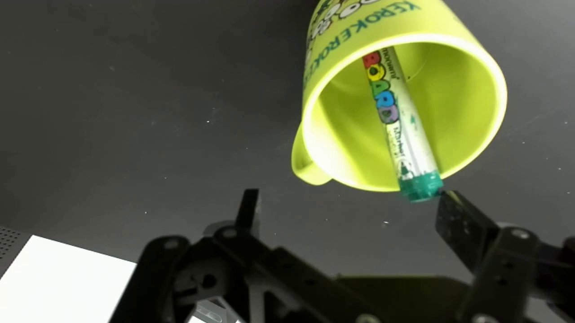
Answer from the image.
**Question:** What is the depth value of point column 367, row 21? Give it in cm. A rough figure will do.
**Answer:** About 13cm from the camera.

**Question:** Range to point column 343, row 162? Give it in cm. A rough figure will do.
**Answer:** Roughly 17cm.

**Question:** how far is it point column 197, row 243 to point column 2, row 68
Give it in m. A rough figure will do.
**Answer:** 0.25m

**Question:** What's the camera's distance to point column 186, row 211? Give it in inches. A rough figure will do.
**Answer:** Maybe 14in.

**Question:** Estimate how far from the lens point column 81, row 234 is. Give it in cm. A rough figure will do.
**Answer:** It's roughly 41cm from the lens.

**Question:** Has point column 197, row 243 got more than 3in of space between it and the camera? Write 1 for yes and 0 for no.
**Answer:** 1

